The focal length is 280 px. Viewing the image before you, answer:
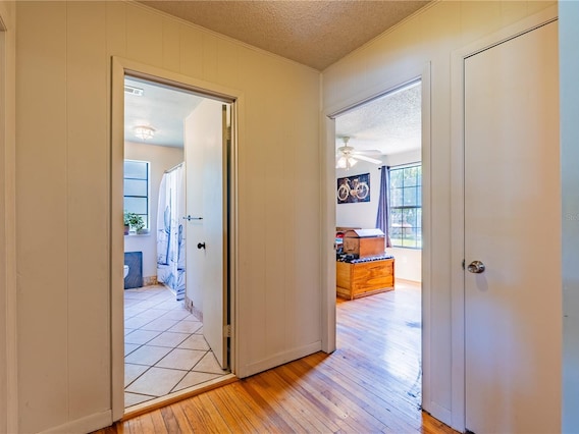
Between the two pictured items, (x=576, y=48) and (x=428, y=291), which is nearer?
(x=576, y=48)

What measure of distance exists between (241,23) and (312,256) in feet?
5.88

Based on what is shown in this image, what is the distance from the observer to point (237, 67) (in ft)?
6.63

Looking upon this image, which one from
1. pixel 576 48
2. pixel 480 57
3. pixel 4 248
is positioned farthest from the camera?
pixel 480 57

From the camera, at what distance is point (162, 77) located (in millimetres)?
1702

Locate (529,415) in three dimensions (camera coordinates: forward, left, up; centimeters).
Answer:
(136, -112, -93)

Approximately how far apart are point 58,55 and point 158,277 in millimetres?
3936

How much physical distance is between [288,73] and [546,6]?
1.54 metres

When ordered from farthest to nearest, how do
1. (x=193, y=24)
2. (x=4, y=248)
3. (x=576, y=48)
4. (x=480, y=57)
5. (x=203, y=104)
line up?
(x=203, y=104), (x=193, y=24), (x=480, y=57), (x=4, y=248), (x=576, y=48)

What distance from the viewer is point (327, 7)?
67.3 inches

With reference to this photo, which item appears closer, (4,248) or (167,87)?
(4,248)

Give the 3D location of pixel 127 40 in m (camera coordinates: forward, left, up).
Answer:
(1.60, 0.95, 1.04)

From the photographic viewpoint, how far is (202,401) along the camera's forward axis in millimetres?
1737

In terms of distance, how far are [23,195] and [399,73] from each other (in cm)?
227

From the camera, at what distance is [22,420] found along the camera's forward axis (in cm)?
130

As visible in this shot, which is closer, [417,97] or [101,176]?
[101,176]

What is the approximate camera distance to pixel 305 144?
238cm

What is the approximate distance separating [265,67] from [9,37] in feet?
4.87

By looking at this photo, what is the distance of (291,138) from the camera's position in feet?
7.51

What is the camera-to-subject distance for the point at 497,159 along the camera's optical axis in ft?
4.77

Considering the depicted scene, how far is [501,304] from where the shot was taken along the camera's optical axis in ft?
4.76

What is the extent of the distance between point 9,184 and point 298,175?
1763 millimetres

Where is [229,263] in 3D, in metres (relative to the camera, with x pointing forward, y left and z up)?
(2.09, 0.45, -0.35)
